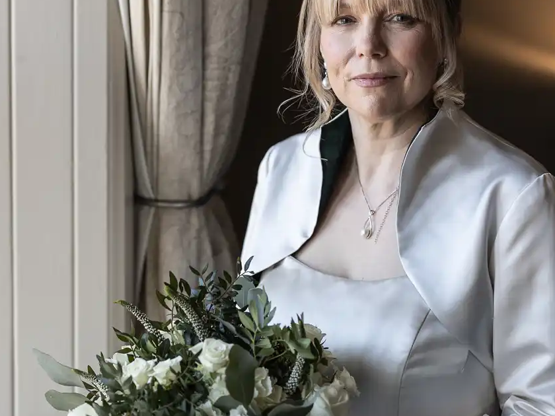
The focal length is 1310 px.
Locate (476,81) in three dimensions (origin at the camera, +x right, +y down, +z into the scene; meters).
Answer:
(0.43, -0.27, 2.88)

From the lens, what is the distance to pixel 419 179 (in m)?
1.94

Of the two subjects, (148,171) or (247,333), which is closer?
(247,333)

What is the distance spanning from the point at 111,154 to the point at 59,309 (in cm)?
30

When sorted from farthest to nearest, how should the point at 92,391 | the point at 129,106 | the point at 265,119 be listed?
the point at 265,119 → the point at 129,106 → the point at 92,391

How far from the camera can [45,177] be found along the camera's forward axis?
238 centimetres

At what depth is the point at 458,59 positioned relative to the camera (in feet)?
6.54

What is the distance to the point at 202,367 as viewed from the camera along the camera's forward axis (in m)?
1.67

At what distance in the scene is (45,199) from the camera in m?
2.39

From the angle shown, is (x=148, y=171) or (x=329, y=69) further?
(x=148, y=171)

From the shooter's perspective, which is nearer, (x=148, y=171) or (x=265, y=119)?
(x=148, y=171)

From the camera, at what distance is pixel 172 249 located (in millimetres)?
2516

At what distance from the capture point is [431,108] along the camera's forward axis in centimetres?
207

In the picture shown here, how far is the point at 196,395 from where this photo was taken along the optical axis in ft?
5.44

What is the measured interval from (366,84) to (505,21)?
1.01 m

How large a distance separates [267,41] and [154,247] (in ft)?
2.04

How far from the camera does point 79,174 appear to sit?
7.84 feet

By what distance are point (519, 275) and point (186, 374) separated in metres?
0.49

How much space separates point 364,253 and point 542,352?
12.6 inches

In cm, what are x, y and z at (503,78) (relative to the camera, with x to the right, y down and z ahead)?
(48, -28, 287)

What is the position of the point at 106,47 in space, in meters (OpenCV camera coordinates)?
(-0.31, -0.29, 2.38)

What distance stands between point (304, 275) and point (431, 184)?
245 mm

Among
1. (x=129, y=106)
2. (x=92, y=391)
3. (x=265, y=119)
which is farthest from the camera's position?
(x=265, y=119)
